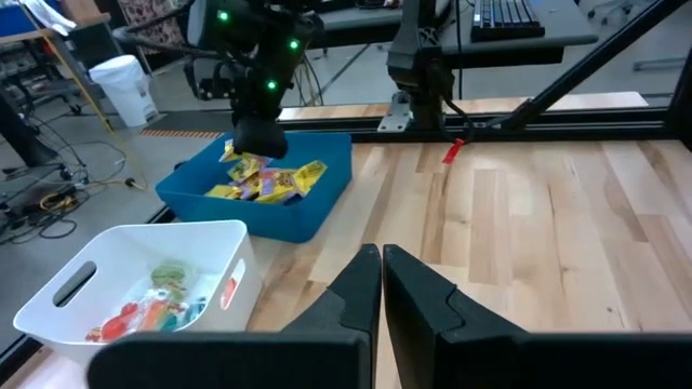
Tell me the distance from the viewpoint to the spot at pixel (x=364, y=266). About 8.8 cm.
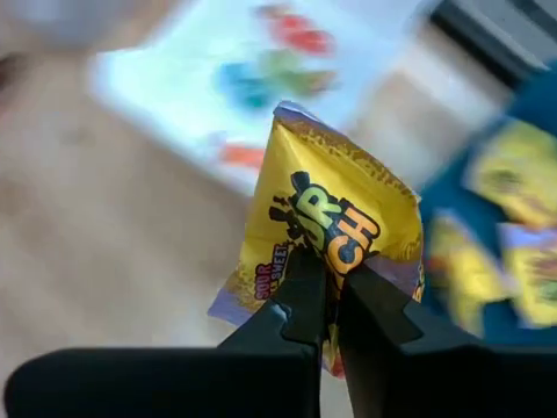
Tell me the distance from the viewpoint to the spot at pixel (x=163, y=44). About 31.2 cm.
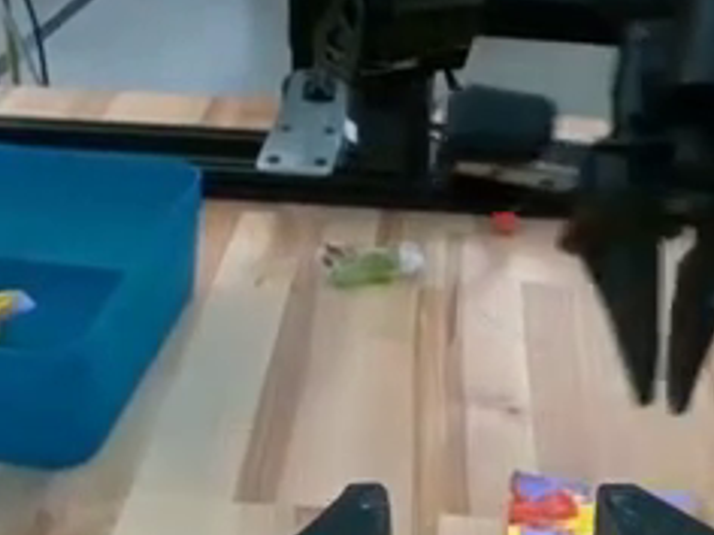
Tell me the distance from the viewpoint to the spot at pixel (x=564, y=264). About 59.1 cm.
